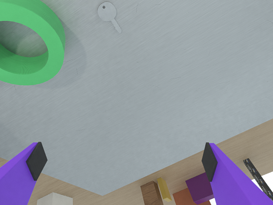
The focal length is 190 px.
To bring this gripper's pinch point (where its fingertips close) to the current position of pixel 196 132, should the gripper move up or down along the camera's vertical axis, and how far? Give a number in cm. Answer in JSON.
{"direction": "down", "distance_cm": 6.0}

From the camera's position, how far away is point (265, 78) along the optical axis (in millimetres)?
473

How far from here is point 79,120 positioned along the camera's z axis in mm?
431

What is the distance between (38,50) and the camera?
30.2 centimetres

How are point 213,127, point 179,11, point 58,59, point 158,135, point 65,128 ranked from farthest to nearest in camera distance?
point 213,127
point 158,135
point 65,128
point 179,11
point 58,59

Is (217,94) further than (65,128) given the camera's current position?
Yes

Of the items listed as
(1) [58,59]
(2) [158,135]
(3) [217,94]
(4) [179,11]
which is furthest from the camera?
(2) [158,135]

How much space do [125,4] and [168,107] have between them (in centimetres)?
26.4

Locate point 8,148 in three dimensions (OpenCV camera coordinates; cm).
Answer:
(-29.9, 10.7, 44.3)

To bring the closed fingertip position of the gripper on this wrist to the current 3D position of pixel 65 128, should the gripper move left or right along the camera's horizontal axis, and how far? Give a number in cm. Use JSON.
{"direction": "left", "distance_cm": 15.7}

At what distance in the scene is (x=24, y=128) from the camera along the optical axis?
0.411 meters

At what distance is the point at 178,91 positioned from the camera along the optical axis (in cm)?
43.6

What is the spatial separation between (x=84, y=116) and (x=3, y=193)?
33.8 cm

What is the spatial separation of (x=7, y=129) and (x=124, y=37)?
0.314m

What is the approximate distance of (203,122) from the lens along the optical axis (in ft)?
1.802

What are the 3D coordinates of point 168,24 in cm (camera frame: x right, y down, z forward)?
(5.3, -13.1, 32.0)

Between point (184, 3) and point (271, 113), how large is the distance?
0.502m

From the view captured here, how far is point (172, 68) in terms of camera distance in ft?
1.272

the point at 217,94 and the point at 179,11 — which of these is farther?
the point at 217,94

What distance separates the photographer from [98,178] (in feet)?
2.119

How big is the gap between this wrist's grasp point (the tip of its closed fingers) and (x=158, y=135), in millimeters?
430

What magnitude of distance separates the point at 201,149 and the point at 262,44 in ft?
1.303

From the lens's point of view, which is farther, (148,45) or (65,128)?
(65,128)

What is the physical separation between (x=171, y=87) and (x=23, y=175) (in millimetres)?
355

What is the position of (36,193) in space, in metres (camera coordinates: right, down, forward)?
(-1.183, 1.079, 2.254)

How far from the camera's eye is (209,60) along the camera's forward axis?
395 millimetres

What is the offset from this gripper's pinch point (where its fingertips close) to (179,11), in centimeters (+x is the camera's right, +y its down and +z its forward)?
(7.9, -18.1, 18.2)
